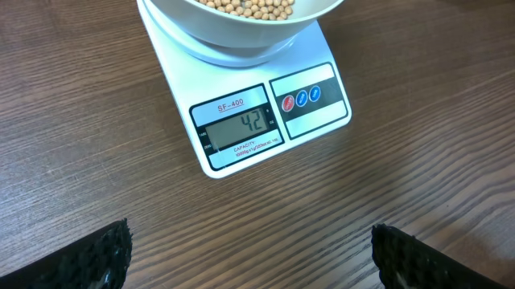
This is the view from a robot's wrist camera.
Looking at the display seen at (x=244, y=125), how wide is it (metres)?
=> The display seen at (x=244, y=125): about 0.019 metres.
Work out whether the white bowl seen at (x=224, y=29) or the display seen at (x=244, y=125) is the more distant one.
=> The more distant is the display.
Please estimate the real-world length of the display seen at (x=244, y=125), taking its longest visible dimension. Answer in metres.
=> Best guess, 0.050 metres.
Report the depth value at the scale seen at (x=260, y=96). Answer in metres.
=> 0.224 metres from the camera.
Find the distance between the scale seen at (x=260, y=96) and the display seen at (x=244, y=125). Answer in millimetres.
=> ~29 millimetres
